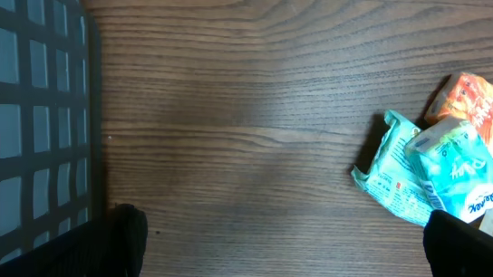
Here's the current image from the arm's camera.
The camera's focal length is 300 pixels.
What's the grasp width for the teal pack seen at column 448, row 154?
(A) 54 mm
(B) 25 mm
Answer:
A
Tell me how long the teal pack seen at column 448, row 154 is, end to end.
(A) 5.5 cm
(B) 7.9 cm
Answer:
B
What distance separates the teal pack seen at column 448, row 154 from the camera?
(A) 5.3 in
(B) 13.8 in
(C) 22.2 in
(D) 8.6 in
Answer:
D
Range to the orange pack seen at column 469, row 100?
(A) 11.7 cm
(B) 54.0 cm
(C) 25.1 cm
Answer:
C
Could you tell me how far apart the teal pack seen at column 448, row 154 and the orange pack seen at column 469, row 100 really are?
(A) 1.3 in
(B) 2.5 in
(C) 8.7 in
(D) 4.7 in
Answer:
B
